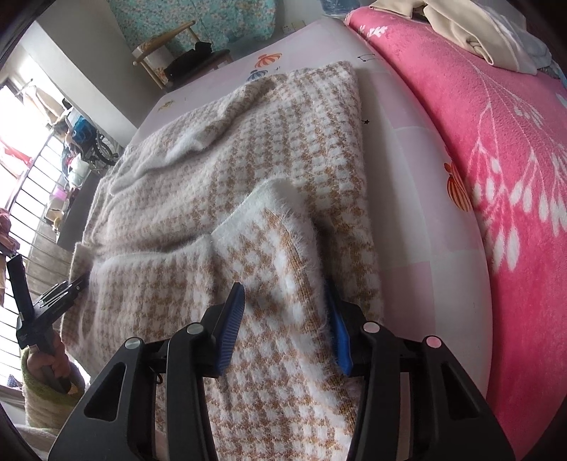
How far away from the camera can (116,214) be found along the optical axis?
8.00 inches

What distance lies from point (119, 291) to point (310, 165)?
0.198m

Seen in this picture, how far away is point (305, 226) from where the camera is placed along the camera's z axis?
0.106m

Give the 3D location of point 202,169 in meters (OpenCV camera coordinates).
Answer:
(-0.068, -0.056, 0.174)

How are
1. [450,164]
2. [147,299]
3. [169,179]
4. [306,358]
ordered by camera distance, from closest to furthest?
[306,358] < [450,164] < [147,299] < [169,179]

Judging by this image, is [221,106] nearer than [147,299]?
No

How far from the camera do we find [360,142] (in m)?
0.138

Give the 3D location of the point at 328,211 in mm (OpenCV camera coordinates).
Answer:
(26, -12, 117)

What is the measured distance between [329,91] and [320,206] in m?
0.123

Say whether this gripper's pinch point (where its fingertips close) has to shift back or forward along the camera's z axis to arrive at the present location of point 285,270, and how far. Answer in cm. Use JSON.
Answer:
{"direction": "back", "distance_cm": 2.5}

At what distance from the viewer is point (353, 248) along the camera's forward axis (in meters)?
0.109

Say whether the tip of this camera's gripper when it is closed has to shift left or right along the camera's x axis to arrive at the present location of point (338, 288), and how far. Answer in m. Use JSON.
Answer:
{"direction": "right", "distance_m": 0.028}

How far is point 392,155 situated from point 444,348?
0.126 metres

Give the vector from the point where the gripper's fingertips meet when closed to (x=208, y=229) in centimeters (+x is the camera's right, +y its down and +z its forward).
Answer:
(-5.1, -4.0, 1.7)

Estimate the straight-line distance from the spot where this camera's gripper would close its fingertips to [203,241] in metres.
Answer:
0.066

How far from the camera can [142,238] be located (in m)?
0.164

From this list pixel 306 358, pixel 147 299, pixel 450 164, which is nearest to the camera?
pixel 306 358

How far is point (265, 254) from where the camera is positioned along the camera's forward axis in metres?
0.122

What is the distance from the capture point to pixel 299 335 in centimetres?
9.1

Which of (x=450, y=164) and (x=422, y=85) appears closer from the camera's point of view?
(x=450, y=164)

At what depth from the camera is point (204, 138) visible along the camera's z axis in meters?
0.178

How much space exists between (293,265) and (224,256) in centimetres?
5.7

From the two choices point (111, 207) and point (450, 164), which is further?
point (111, 207)

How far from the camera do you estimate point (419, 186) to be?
115mm

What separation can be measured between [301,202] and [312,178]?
0.023 meters

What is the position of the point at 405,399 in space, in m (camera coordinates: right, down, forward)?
(0.061, 0.082, 0.071)

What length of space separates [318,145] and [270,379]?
0.155 meters
